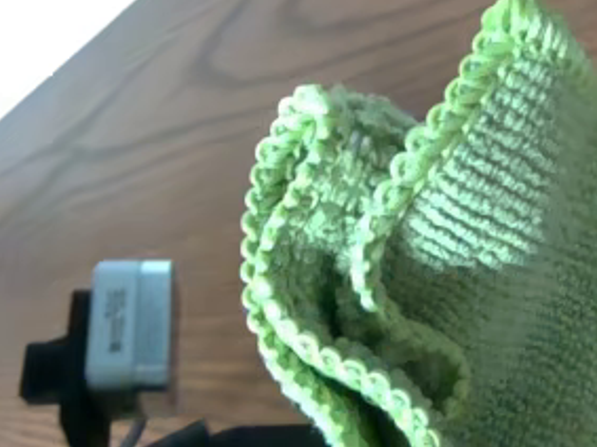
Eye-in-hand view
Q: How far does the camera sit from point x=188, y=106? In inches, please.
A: The camera is 17.2 inches from point x=188, y=106.
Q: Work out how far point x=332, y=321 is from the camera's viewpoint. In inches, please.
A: About 3.5 inches from the camera.
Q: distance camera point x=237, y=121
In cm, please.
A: The depth is 38.6 centimetres.
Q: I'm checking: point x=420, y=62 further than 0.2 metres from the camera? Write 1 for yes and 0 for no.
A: 1
